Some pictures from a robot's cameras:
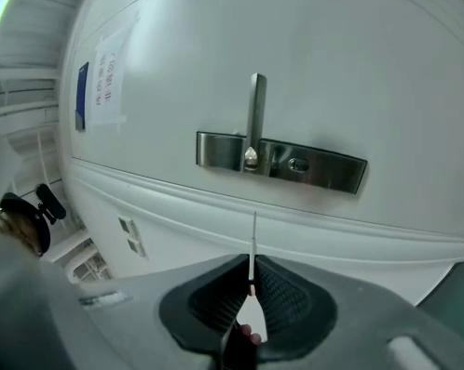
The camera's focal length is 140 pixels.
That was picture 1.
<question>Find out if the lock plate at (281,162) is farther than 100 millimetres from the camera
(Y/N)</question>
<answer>Y</answer>
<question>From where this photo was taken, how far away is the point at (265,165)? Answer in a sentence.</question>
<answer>That's 232 millimetres.</answer>
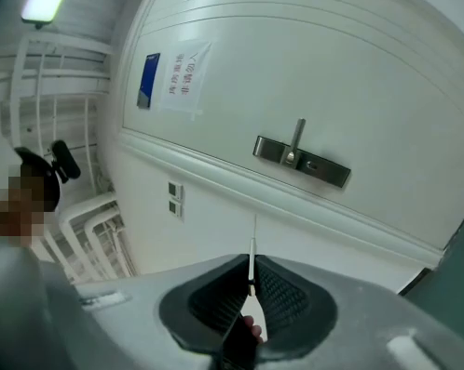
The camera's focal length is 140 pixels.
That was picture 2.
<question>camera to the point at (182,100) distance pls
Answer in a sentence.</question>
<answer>That's 513 millimetres.</answer>
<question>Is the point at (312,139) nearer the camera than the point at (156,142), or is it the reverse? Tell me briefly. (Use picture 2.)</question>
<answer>Closer: the point at (312,139)</answer>
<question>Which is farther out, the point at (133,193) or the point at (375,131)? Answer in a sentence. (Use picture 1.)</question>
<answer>It would be the point at (133,193).</answer>
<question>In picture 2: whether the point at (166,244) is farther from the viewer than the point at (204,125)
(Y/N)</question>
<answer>Y</answer>
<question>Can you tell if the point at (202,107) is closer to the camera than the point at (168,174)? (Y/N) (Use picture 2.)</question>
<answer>Y</answer>
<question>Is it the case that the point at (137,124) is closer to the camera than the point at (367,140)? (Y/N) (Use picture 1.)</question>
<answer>N</answer>
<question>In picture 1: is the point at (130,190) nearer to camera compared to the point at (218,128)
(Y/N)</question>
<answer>N</answer>
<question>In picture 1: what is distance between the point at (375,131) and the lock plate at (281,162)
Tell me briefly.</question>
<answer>approx 176 millimetres</answer>
